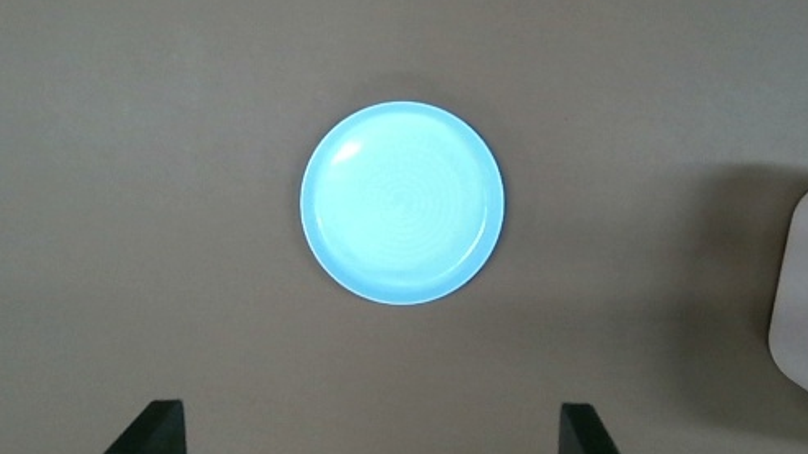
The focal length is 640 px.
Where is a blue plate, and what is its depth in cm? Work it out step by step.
Pixel: (400, 190)
Opposite edges: (300, 203), (503, 203)
Apparent size = 503 - 300 = 203 px
True size: about 18.6 cm
Distance = focal length * true size / apparent size = 640 * 18.6 / 203 = 58.6 cm
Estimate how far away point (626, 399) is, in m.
0.608
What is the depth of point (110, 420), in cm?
60.7
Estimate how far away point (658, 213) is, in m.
0.601
